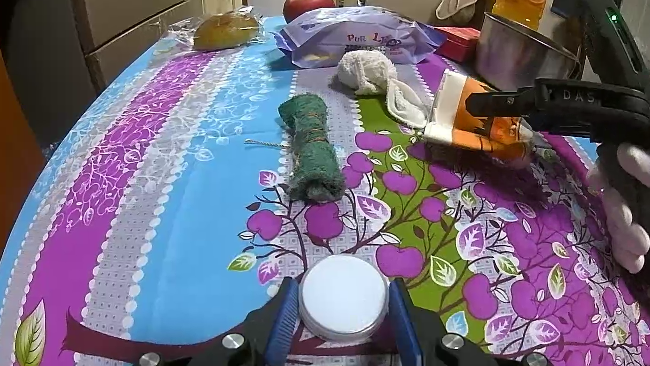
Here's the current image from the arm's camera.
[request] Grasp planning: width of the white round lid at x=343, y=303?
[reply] about 4 cm
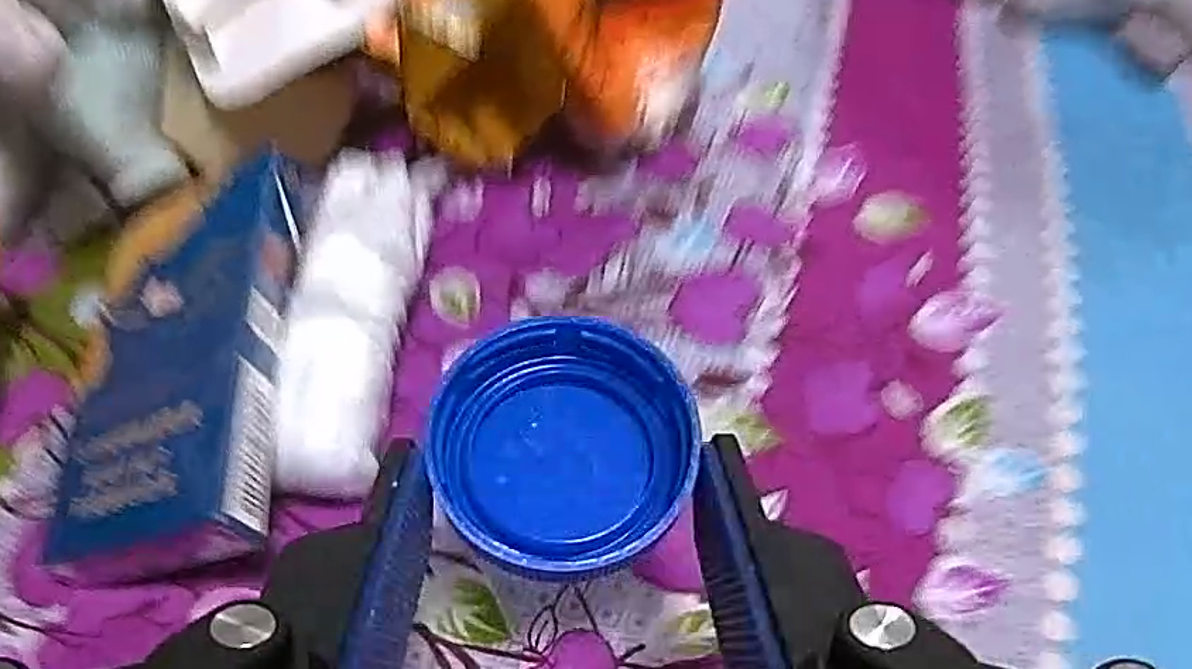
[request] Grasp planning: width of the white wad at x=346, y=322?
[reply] about 2 cm
